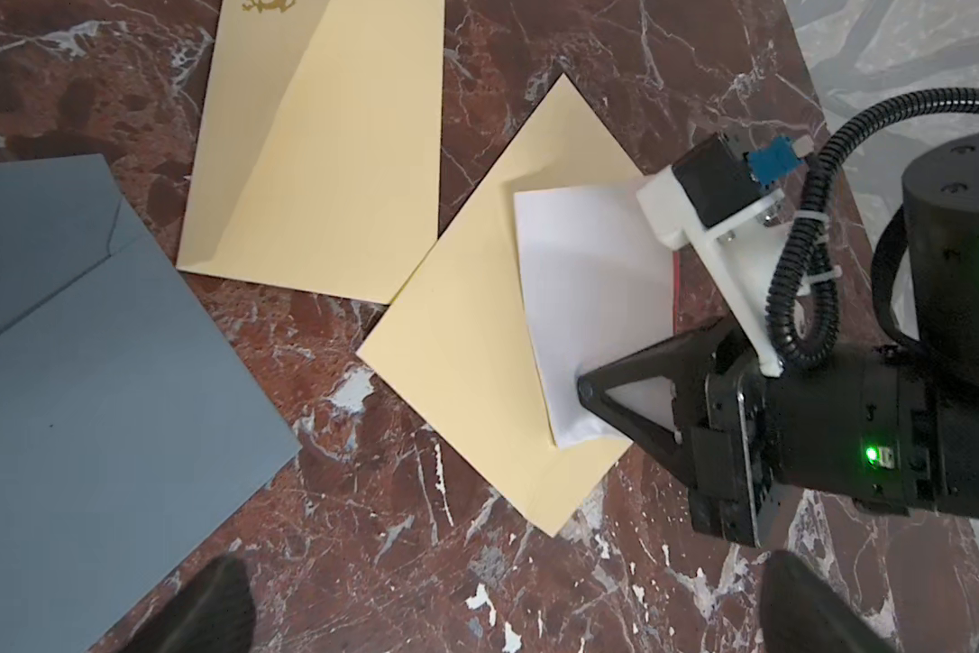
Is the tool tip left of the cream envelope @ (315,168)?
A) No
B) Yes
A) No
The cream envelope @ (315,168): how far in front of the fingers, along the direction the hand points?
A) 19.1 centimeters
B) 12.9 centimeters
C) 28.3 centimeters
A) 19.1 centimeters
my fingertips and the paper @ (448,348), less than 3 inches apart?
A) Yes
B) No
B) No
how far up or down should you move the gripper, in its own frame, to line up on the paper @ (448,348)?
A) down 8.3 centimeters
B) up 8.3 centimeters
A) down 8.3 centimeters
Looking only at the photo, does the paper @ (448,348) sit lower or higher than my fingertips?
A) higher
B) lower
A) higher
